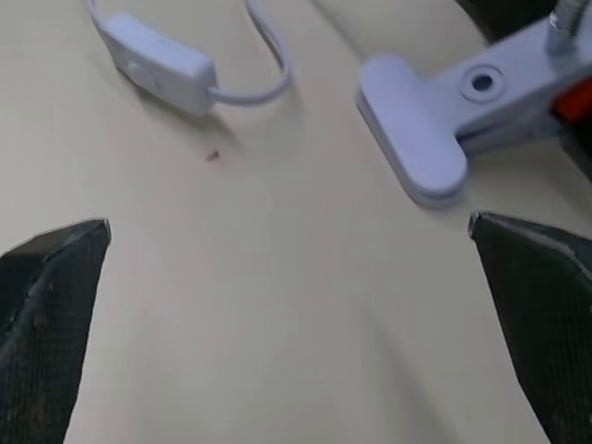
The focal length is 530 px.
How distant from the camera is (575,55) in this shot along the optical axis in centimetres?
21.8

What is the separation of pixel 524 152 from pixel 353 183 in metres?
0.091

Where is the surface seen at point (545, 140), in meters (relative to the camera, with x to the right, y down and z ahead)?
(0.122, -0.041, 0.270)

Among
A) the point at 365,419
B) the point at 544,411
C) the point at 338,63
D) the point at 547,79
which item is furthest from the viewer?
the point at 338,63

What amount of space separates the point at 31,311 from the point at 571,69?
0.730ft

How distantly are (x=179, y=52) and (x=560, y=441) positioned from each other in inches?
7.05

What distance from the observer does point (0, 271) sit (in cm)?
7.0

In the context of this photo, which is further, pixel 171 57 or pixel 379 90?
pixel 379 90

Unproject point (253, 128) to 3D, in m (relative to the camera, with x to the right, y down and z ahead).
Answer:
(-0.019, -0.042, 0.233)

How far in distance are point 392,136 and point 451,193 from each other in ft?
0.114

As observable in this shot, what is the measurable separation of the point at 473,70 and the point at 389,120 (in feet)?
0.135

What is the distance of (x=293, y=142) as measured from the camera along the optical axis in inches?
9.26

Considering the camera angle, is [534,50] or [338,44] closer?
[534,50]

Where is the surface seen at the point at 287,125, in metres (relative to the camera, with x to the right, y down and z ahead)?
(-0.004, -0.044, 0.239)

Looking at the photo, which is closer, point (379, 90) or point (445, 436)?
point (445, 436)

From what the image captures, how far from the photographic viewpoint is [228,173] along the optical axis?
21.8 cm

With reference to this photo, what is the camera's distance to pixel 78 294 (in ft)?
0.275

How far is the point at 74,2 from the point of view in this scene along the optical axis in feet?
0.799

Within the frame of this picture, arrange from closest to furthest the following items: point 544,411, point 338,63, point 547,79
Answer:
1. point 544,411
2. point 547,79
3. point 338,63

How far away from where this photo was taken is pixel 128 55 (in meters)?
0.211

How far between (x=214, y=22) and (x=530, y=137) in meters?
0.165

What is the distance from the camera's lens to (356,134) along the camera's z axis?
0.810ft

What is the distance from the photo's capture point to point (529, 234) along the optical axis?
0.293 feet
